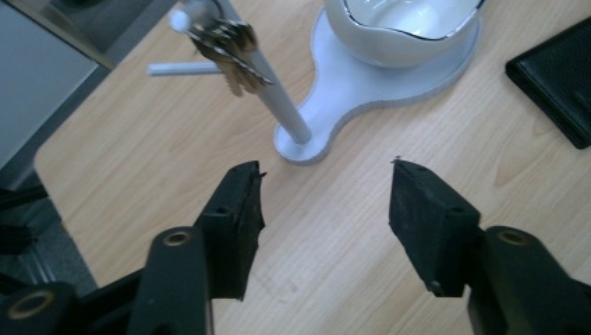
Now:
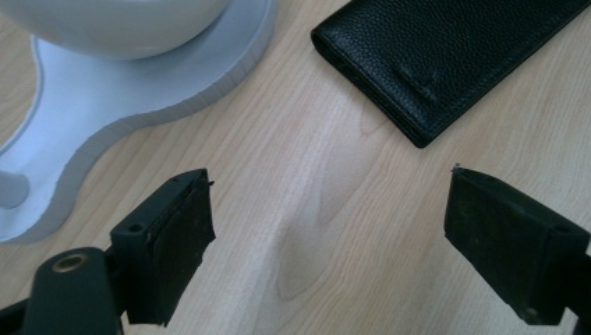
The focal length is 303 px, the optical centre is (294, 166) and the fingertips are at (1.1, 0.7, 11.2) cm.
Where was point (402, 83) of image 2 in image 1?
[576, 103]
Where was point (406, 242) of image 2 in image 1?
[559, 206]
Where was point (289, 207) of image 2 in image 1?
[474, 172]
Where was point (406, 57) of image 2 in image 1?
[582, 87]
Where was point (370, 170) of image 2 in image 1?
[537, 158]
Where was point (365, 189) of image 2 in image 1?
[532, 169]
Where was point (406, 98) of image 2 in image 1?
[577, 114]
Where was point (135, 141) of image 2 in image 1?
[371, 116]
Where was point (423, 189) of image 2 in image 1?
[577, 175]
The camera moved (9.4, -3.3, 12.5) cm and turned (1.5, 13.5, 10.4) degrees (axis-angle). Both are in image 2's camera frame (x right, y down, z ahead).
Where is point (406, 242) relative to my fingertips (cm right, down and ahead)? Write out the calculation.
Same point in image 1: (559, 206)
Lens distortion: small
With the camera's turn undone = (559, 206) rotated by (-1.5, -13.5, -10.4) degrees = (456, 172)
Parallax in y = 172 − 242 = -70 px
Pixels from centre = 172 − 166 = 6 px
Depth = (focal length × move down − pixels from centre × move ahead) ÷ parallax = (303 × (-3.3) − 6 × 12.5) ÷ (-70) = (-999.9 − 75) ÷ (-70) = -1074.9 ÷ (-70) = 15.4 cm
Right of the camera = (x − centre x) × depth ÷ focal length = (406 − 294) × 15.4 ÷ 303 = 5.7 cm
Down from the camera = (y − centre y) × depth ÷ focal length = (242 − 166) × 15.4 ÷ 303 = 3.9 cm
From the fingertips = (right, down, depth) − fingertips = (5.7, 3.9, 15.4) − (1.1, 0.7, 11.2) = (4.6, 3.2, 4.2) cm
Would closing now pinch that exact spot? no
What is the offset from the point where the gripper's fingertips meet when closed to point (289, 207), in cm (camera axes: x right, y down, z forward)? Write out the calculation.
Same point in image 1: (474, 172)
Lens distortion: small
With the camera's turn undone = (474, 172) rotated by (-1.5, -13.5, -10.4) degrees = (387, 156)
Parallax in x = 387 − 289 = 98 px
Pixels from centre = 387 − 294 = 93 px
Depth = (focal length × move right − pixels from centre × move ahead) ÷ parallax = (303 × 9.4 − 93 × 12.5) ÷ 98 = (2848.2 − 1162.5) ÷ 98 = 1685.7 ÷ 98 = 17.2 cm
Right of the camera = (x − centre x) × depth ÷ focal length = (289 − 294) × 17.2 ÷ 303 = -0.3 cm
Down from the camera = (y − centre y) × depth ÷ focal length = (207 − 166) × 17.2 ÷ 303 = 2.3 cm
From the fingertips = (right, down, depth) − fingertips = (-0.3, 2.3, 17.2) − (1.1, 0.7, 11.2) = (-1.4, 1.6, 6.0) cm
Would closing now pinch that exact spot? no
